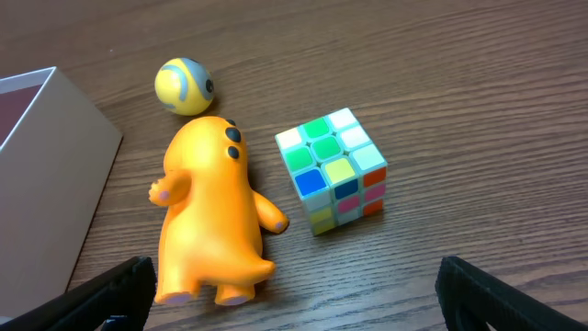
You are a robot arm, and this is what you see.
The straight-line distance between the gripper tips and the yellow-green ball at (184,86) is twenty-four centimetres.
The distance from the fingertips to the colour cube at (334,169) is nine centimetres.
